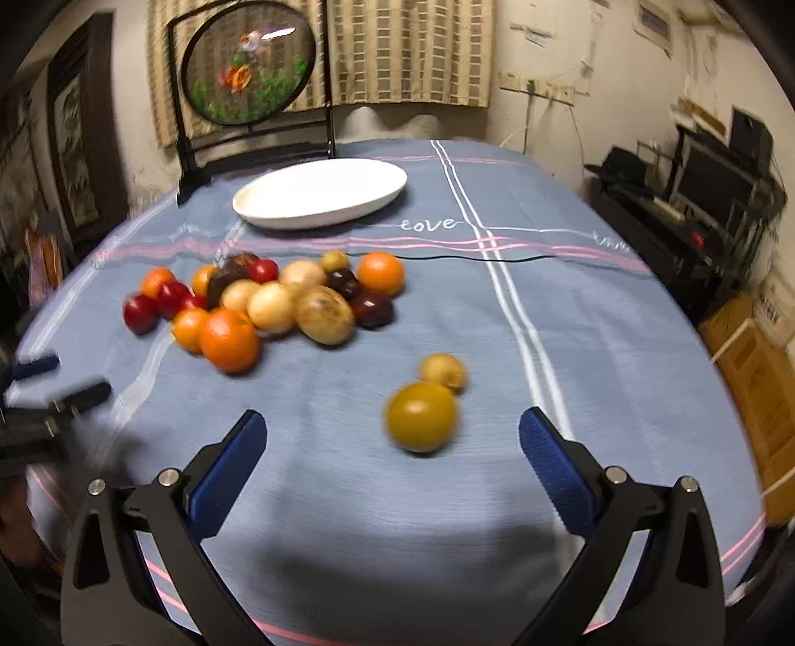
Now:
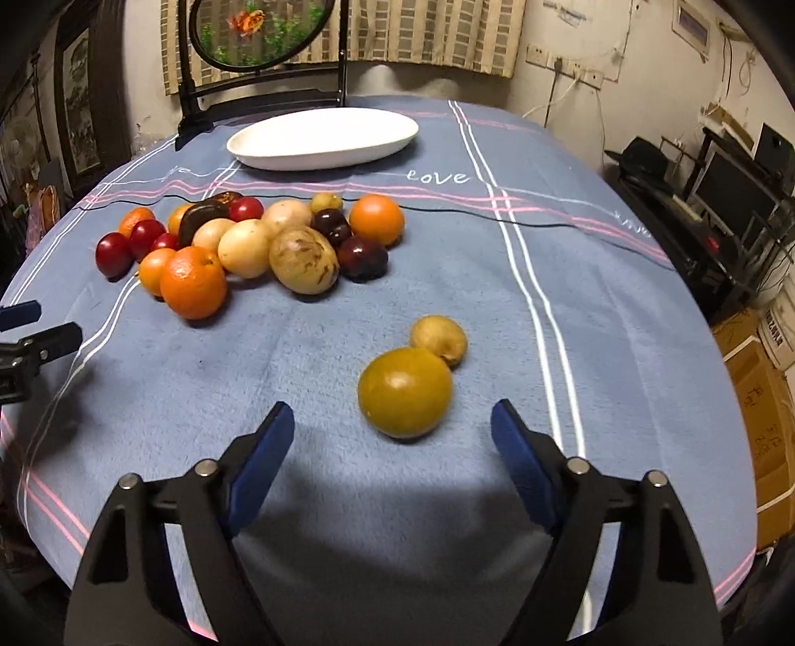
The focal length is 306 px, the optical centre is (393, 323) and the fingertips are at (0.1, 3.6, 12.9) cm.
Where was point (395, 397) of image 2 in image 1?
[415, 420]
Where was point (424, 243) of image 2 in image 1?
[423, 290]
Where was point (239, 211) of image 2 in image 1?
[258, 273]
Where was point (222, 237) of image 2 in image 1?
[251, 299]
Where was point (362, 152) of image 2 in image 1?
[361, 208]
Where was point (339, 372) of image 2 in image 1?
[365, 407]
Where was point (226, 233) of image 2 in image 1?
[254, 296]
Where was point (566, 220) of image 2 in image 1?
[547, 251]
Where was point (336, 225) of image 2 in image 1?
[347, 282]
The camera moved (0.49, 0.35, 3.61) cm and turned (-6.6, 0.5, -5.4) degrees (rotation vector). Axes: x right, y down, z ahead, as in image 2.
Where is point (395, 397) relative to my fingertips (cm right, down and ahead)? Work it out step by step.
In image 1: (415, 420)
Lens distortion: too large to triangulate
Estimated depth ≈ 11.2 cm
Right of the camera = (x - centre x) · depth / focal length = (395 - 393) · 11.2 / 306 = 0.1 cm
Down from the camera = (y - centre y) · depth / focal length = (397 - 323) · 11.2 / 306 = 2.7 cm
From the fingertips = (right, down, depth) - fingertips = (0.1, 2.7, 11.2) - (0.1, 3.6, 12.9) = (0.0, -0.9, -1.7) cm
Would the fingertips close on that exact spot? maybe
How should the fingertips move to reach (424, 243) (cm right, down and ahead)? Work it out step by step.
In image 1: (423, 290)
Lens distortion: too large to triangulate
Estimated depth ≈ 22.1 cm
Right of the camera ≈ 2.3 cm
Down from the camera ≈ -6.0 cm
From the fingertips = (right, down, depth) - fingertips = (2.3, -6.0, 22.1) - (0.1, 3.6, 12.9) = (2.2, -9.6, 9.2) cm
Would the fingertips close on that exact spot? no
